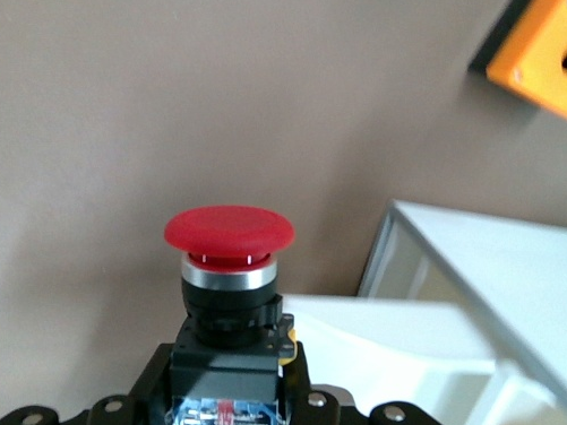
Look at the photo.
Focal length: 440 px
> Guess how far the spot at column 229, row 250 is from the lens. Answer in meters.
Roughly 0.123 m
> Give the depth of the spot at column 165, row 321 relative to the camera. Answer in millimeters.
Roughly 472 mm
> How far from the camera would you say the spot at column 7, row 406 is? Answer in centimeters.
Roughly 49.4 cm
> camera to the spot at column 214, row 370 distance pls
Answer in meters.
Roughly 0.129 m
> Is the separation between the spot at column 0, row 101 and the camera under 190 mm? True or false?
False
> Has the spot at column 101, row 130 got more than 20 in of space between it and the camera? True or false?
False
